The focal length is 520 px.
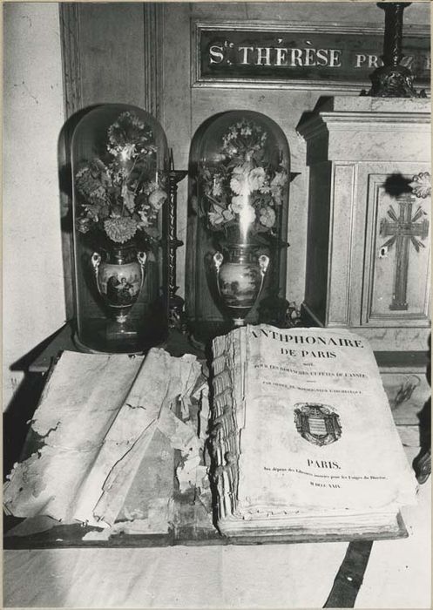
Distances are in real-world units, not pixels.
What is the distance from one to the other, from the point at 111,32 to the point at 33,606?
5.13 feet

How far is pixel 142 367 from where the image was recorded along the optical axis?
947 millimetres

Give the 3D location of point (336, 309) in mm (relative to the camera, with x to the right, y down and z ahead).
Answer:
(320, 13, 1380)

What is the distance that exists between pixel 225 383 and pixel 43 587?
0.38 m

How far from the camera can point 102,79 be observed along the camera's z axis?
1630 millimetres

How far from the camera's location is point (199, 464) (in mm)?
777

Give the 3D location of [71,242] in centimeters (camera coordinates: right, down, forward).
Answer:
(-48, -20, 170)

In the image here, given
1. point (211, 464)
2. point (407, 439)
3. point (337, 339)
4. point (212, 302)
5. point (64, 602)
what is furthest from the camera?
point (212, 302)

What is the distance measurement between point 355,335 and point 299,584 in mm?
433

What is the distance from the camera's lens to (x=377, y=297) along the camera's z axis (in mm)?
1354

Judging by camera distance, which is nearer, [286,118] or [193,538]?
[193,538]

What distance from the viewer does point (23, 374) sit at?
1710mm

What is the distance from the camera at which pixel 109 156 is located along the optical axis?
145cm

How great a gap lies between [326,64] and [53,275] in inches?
43.6

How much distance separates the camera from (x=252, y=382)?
31.4 inches

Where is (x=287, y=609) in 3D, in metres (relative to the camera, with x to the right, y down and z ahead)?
(0.08, 0.36, 0.62)

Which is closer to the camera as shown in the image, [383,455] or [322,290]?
[383,455]

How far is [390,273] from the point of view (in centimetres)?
135

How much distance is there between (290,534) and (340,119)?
100cm

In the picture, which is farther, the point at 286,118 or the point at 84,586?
the point at 286,118

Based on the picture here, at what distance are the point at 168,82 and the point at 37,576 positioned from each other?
1440 mm

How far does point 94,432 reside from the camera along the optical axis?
83 centimetres

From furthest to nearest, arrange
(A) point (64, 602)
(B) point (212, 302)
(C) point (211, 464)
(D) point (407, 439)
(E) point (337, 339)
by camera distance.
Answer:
1. (B) point (212, 302)
2. (D) point (407, 439)
3. (E) point (337, 339)
4. (C) point (211, 464)
5. (A) point (64, 602)
